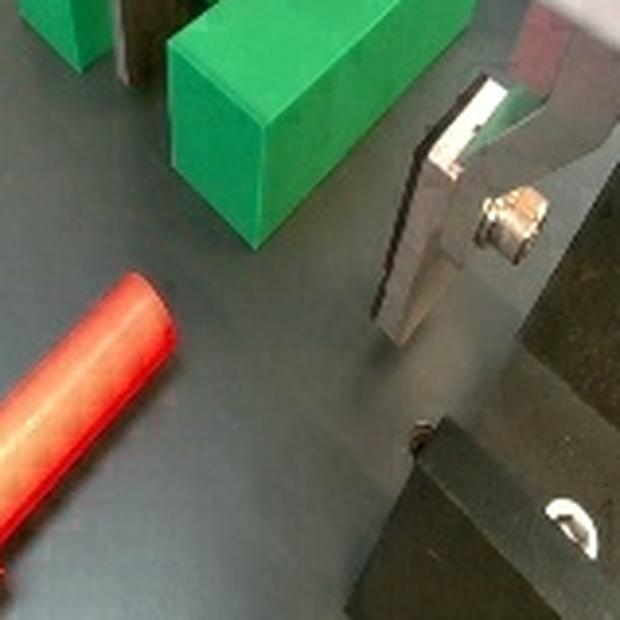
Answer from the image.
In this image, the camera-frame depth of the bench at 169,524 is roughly 11.6 cm.
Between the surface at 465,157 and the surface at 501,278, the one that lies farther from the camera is the surface at 501,278.
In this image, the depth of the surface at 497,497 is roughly 7.4 cm.
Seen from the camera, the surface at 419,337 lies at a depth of 14.6 cm.
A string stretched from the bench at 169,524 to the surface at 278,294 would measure 4.7 cm.
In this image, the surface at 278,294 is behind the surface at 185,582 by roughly 3.2 cm.
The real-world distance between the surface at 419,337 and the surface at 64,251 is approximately 8.5 cm.
